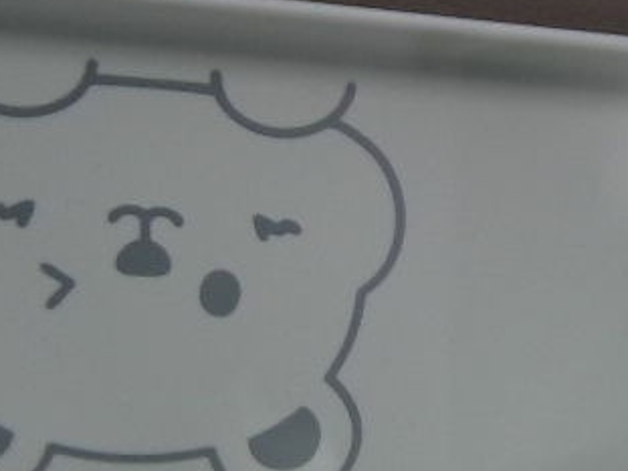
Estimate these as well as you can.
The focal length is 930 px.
In camera coordinates, pixel (483, 399) has a depth of 20 cm.
The depth of pixel (396, 191) is 19 cm.
The distance between the lens and pixel (348, 427) is 20 cm.
